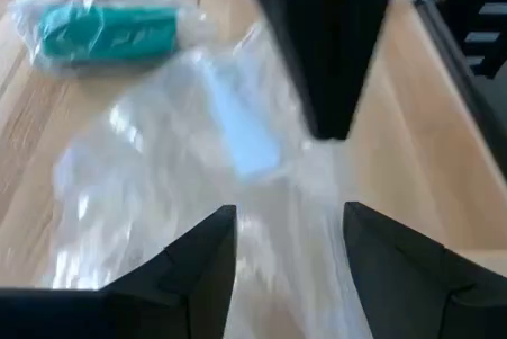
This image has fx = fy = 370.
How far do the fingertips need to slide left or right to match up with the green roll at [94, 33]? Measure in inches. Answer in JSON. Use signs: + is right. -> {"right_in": -5.0}
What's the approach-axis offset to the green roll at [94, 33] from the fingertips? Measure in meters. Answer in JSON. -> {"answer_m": 0.186}
